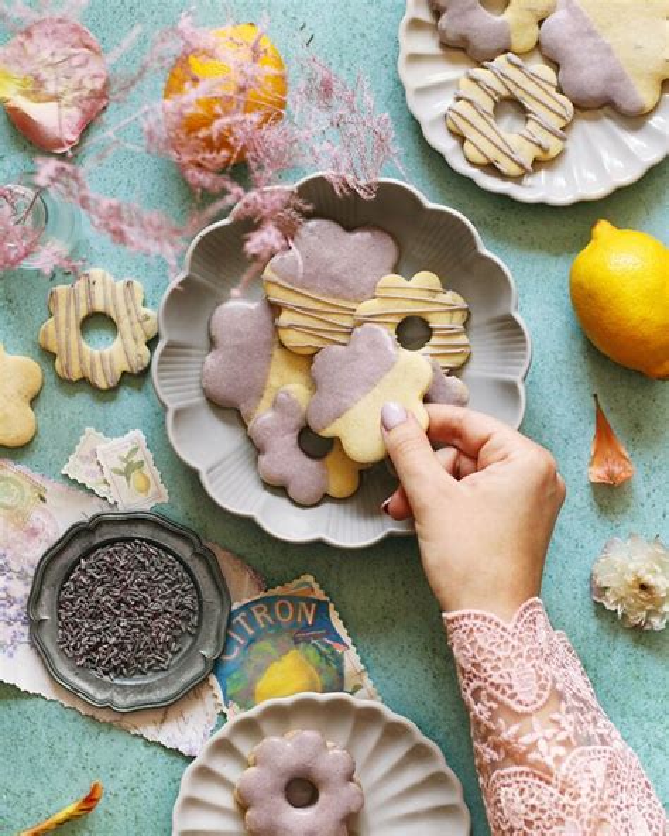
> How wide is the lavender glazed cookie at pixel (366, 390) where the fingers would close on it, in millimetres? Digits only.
62
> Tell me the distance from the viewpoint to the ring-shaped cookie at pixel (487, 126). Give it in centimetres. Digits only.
83.5
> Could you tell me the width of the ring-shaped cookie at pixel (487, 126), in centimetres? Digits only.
5.8
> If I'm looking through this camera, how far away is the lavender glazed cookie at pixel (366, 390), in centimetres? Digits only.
80.4
